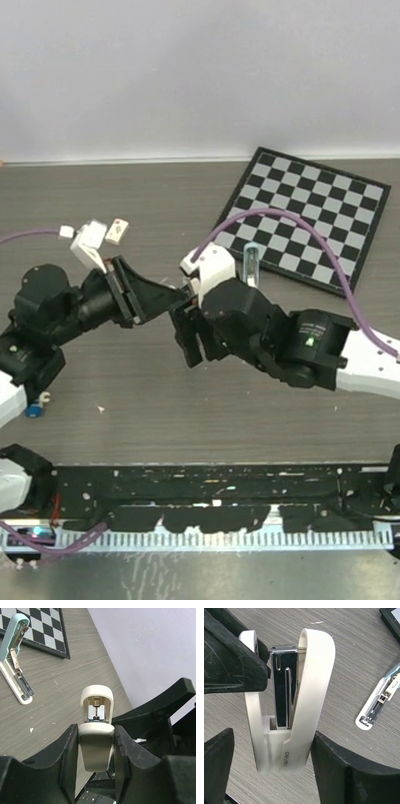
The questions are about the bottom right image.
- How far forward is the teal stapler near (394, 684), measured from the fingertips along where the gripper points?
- 144 millimeters
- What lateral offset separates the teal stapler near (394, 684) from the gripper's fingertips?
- Right 200 millimeters
